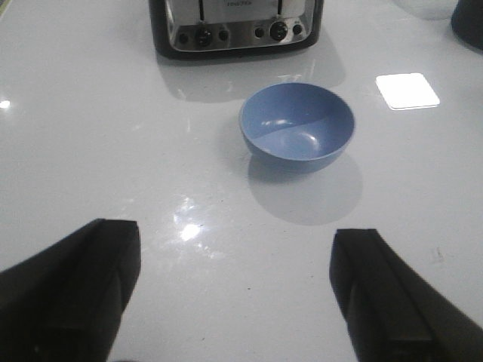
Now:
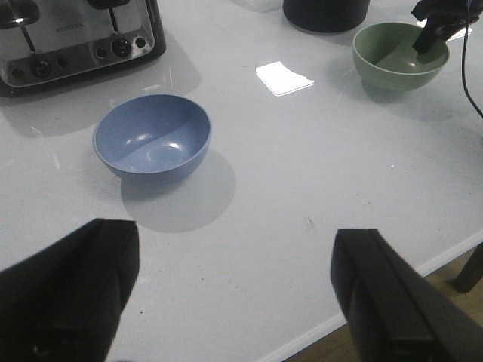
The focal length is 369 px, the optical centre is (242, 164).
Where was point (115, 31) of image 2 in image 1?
[278, 14]
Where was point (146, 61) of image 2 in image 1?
[296, 49]
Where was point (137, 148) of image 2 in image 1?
[274, 131]
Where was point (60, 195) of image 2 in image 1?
[196, 157]
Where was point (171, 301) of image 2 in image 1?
[278, 287]
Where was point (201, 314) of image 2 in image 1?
[305, 309]
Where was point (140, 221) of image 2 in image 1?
[262, 202]
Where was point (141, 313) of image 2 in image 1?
[248, 289]
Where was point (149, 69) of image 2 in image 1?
[296, 56]
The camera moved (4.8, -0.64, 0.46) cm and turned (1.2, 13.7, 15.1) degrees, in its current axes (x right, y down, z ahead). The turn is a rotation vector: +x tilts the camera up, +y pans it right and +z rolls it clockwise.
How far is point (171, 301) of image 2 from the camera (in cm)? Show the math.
Match in image 1: (278, 287)
Lens distortion: small
Corrected for the turn = (278, 287) rotated by (-1.2, -13.7, -15.1) degrees = (222, 293)
Shift in x = 222 − 171 = 51 px
Pixels from centre = 222 − 242 = -20 px
Depth = (focal length × move right − pixels from centre × move ahead) / shift = (369 × 4.8 − (-20) × 0.46) / 51 = (1771.2 − (-9.2)) / 51 = 1780.4 / 51 = 34.9 cm
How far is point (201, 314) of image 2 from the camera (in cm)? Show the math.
Match in image 1: (305, 309)
Lens distortion: small
Corrected for the turn = (305, 309) rotated by (-1.2, -13.7, -15.1) degrees = (253, 305)
Shift in x = 253 − 201 = 52 px
Pixels from centre = 253 − 242 = 11 px
Depth = (focal length × move right − pixels from centre × move ahead) / shift = (369 × 4.8 − 11 × 0.46) / 52 = (1771.2 − 5.06) / 52 = 1766.14 / 52 = 34.0 cm
